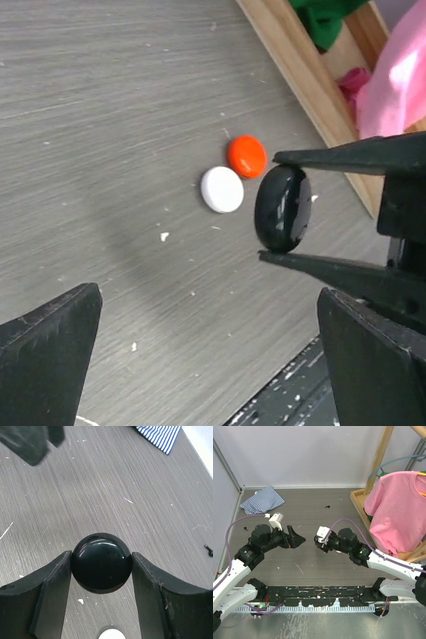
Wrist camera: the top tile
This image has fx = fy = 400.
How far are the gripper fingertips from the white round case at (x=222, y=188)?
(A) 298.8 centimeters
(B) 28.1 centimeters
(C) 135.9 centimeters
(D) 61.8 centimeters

(B)

